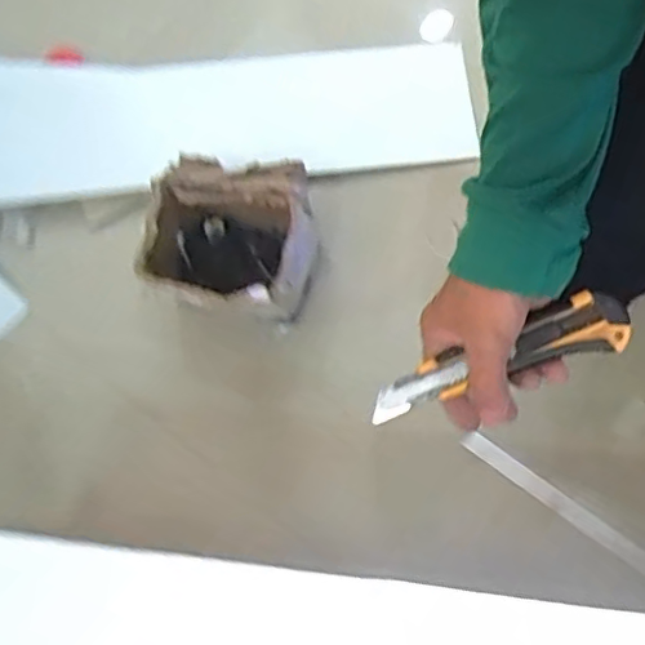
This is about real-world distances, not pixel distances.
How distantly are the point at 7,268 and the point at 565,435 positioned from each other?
56.0cm

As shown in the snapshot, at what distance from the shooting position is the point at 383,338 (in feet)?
2.250

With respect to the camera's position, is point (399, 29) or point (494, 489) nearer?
point (494, 489)

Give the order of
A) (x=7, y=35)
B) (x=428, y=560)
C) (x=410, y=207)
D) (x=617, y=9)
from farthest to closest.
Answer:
(x=7, y=35) > (x=410, y=207) > (x=428, y=560) > (x=617, y=9)

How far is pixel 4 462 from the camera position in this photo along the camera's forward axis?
66.1cm

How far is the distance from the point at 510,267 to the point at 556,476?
0.324 m

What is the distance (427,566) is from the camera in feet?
2.021

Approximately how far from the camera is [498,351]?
405 mm

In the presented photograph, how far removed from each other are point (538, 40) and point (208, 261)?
42.8 cm

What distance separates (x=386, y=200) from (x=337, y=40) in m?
1.084

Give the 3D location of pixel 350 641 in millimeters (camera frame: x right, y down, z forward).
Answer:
(17, 169, 393)

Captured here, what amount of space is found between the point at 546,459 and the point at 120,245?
46.6cm

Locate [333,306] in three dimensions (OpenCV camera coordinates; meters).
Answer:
(0.013, -0.016, 0.691)

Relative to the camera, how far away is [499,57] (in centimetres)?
39.0

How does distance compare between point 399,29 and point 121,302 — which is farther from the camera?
point 399,29

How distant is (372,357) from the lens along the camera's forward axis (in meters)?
0.676

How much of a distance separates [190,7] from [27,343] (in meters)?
0.956

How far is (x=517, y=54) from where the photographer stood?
0.378m

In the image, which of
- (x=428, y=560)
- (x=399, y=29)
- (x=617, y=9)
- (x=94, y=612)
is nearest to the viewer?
(x=617, y=9)

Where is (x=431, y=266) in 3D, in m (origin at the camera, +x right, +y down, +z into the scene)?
(0.111, -0.057, 0.707)

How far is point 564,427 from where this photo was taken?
25.88 inches

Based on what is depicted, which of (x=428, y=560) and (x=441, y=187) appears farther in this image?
(x=441, y=187)

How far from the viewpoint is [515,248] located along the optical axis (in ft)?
1.291
